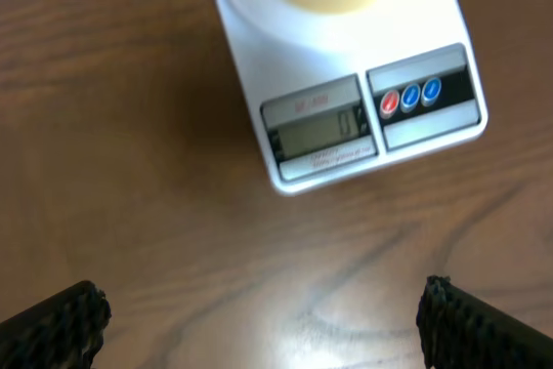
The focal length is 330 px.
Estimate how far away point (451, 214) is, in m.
0.234
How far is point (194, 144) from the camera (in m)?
0.239
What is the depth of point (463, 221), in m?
0.234
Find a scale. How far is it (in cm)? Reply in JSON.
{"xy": [360, 80], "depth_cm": 21.7}
